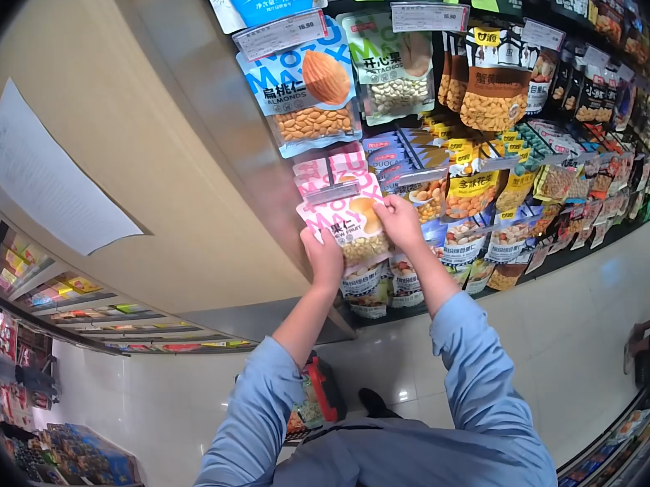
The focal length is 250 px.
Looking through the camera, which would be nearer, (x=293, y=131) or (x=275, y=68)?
(x=275, y=68)

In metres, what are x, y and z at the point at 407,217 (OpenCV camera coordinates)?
(0.155, -0.048, 0.458)

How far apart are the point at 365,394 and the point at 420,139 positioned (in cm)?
134.8

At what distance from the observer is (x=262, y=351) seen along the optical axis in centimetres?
36.0

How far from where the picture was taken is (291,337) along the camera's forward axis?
0.388 m

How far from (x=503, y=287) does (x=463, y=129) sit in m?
1.033

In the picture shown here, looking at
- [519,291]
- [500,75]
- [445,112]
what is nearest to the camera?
[500,75]

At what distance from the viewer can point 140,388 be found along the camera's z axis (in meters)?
1.605

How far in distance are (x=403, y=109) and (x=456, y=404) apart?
0.566m

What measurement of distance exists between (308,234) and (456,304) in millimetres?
317

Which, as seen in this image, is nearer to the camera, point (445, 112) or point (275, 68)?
point (275, 68)

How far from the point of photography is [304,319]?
41.1cm

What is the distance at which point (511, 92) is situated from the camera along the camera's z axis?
1.072 ft

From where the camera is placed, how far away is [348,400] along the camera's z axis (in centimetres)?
126.2

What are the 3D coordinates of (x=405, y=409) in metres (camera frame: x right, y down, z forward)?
(0.463, 0.984, 1.205)

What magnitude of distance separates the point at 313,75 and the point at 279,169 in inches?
8.27

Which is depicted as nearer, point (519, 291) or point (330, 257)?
point (330, 257)

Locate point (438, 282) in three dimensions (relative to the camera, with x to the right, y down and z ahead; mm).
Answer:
(194, 68, 402)

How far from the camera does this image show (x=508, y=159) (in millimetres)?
404

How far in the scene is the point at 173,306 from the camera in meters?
0.575

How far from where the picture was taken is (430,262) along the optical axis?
0.416 meters

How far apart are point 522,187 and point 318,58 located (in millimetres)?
631

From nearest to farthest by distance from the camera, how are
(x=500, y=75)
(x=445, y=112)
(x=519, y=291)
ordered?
(x=500, y=75)
(x=445, y=112)
(x=519, y=291)
